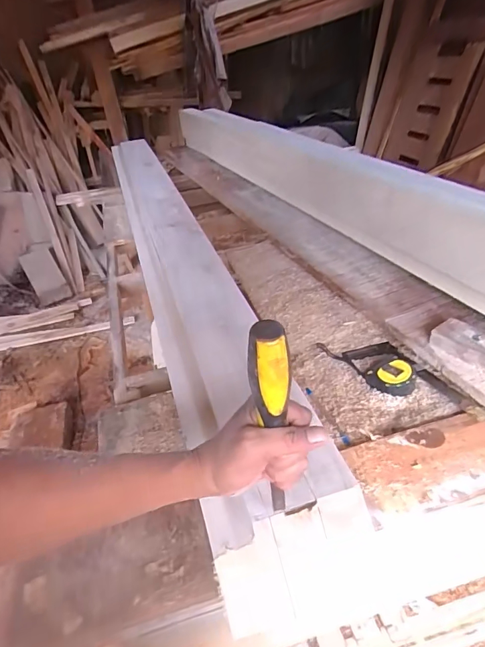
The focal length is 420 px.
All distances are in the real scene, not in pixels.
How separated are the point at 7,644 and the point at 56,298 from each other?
7.902 ft

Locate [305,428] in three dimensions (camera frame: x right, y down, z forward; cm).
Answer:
(5.2, 8.7, 34.5)

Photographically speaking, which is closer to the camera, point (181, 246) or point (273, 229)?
point (181, 246)

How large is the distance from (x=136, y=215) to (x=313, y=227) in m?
0.537

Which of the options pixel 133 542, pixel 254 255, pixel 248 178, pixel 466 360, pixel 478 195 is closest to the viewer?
pixel 133 542

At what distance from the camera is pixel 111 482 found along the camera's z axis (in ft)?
1.121

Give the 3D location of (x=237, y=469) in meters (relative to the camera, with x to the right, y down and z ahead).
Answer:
(-0.004, 0.117, 0.332)

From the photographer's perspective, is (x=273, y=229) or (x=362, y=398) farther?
(x=273, y=229)

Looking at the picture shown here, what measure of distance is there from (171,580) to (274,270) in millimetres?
777

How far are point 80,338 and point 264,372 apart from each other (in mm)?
2202

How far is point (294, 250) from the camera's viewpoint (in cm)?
109.1

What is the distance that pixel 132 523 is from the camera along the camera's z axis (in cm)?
53.7

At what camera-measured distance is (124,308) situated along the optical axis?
97.09 inches

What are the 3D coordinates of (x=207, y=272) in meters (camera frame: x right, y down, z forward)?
(-0.075, -0.109, 0.891)

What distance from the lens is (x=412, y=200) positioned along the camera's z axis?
76.6 centimetres

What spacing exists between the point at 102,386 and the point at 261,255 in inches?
45.28

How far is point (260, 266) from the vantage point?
1.128 metres

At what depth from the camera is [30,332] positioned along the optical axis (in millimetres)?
2349

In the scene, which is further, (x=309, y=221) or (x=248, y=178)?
(x=248, y=178)

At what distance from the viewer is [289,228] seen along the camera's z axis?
1.177 metres

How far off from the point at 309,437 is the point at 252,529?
166 mm

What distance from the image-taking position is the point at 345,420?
2.123 feet

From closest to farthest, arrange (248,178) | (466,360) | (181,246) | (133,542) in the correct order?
(133,542), (466,360), (181,246), (248,178)
